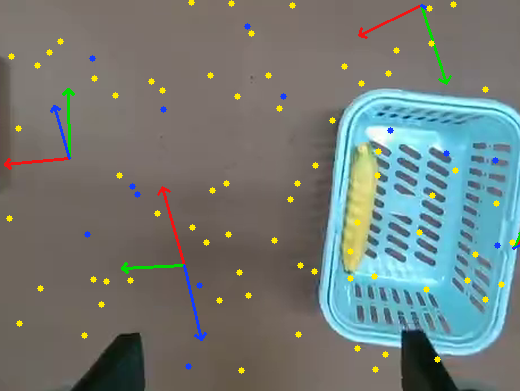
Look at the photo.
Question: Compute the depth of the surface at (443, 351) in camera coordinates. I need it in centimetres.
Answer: From where the picture was taken, the surface at (443, 351) is about 47.3 centimetres away.

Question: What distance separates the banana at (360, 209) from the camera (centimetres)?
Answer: The banana at (360, 209) is at a depth of 56.8 centimetres.

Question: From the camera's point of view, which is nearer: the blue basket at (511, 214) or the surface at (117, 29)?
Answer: Of the blue basket at (511, 214) and the surface at (117, 29), nearest the camera position is the blue basket at (511, 214).

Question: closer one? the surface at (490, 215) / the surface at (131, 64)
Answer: Comparing the surface at (490, 215) with the surface at (131, 64), the nearer to the camera is the surface at (490, 215).

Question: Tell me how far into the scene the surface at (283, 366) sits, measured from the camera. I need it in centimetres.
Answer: The z-distance from the camera to the surface at (283, 366) is 66.3 centimetres.

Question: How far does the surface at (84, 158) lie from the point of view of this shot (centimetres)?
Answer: From the lens, the surface at (84, 158) is about 67.0 centimetres away.

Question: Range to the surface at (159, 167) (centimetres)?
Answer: Measured from the camera, the surface at (159, 167) is 65.2 centimetres away.

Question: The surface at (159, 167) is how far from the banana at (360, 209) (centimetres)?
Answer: The real-world distance between the banana at (360, 209) and the surface at (159, 167) is approximately 29.5 centimetres.

